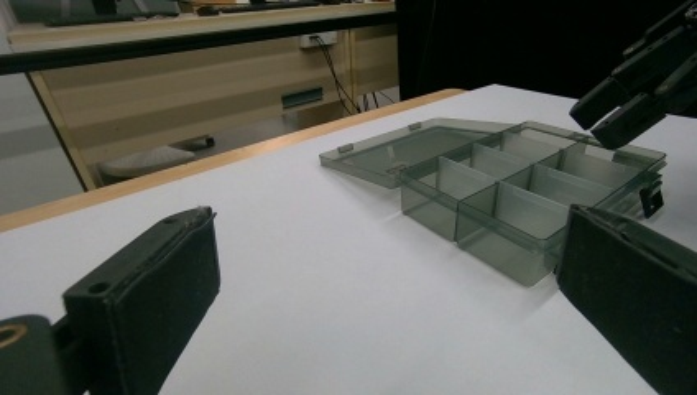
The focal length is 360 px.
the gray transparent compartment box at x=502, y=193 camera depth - 10.9in
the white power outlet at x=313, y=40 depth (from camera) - 57.6in
